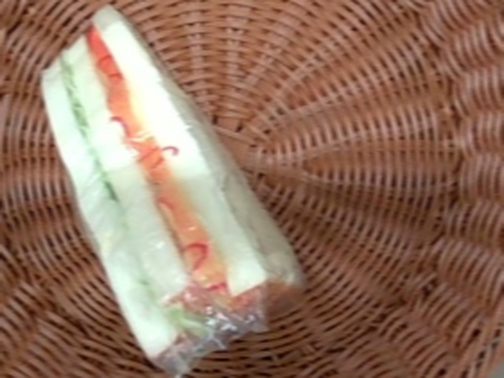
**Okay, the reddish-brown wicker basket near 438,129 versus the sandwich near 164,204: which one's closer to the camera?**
The sandwich

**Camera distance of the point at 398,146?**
317 mm

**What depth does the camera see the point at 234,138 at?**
318 mm

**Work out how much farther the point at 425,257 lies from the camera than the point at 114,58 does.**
51 mm

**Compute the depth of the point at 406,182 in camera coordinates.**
319 mm

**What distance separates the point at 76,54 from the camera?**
292 mm

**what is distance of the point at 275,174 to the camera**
321 mm

